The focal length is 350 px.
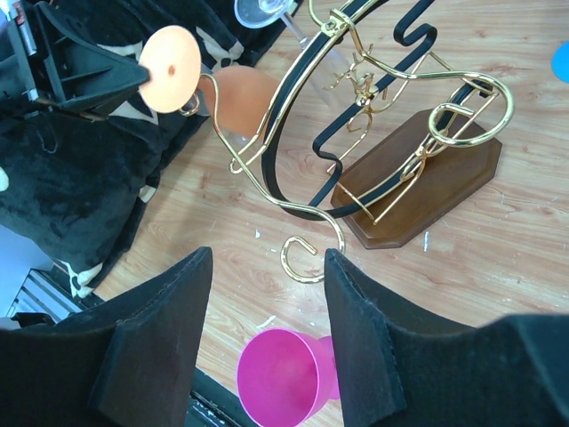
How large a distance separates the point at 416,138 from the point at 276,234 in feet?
0.816

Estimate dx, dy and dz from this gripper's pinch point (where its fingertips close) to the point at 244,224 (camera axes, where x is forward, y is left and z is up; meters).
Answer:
(0.430, 0.057, -0.003)

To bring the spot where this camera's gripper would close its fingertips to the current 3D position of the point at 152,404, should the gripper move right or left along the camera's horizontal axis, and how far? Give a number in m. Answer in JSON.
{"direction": "left", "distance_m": 0.025}

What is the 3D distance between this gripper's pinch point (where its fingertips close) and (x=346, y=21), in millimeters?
189

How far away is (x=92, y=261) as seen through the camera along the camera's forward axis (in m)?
0.643

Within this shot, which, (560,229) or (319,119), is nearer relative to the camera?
(560,229)

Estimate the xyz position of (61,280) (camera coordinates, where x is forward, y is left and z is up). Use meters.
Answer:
(0.764, 0.491, -0.155)

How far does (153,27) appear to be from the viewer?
0.542 metres

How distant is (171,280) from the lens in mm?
105

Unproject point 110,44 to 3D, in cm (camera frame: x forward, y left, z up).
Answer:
(52.2, 26.1, 25.5)

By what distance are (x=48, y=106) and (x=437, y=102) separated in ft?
1.584

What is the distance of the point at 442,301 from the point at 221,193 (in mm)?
391

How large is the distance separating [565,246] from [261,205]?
402 mm

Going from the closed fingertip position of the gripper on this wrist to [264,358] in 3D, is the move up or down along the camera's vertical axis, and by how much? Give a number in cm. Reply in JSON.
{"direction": "down", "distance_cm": 13.0}

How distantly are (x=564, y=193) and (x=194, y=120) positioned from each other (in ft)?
1.970

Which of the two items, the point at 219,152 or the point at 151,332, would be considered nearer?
the point at 151,332

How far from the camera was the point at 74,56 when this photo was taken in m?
0.327

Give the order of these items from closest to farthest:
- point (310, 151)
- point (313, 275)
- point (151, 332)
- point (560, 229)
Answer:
point (151, 332)
point (560, 229)
point (313, 275)
point (310, 151)

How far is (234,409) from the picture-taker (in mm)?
490

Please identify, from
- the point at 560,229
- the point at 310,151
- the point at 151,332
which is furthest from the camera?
the point at 310,151

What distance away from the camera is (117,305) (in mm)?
85

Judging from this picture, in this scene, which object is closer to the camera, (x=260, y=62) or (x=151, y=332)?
(x=151, y=332)

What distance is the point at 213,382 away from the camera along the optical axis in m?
0.517

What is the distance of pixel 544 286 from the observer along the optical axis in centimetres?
37.5

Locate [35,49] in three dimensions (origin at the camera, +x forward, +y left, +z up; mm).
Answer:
(307, 222, 145)

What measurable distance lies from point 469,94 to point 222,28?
43.3 centimetres

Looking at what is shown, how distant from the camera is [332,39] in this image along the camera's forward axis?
0.251 m
